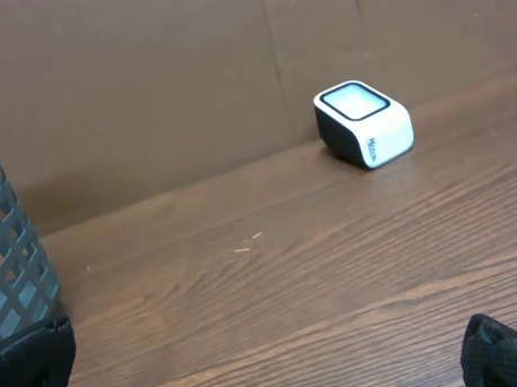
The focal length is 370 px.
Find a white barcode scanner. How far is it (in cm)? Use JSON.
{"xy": [363, 120], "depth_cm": 47.8}
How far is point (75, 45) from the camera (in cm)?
50.7
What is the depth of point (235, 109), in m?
0.590
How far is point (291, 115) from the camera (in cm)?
61.1
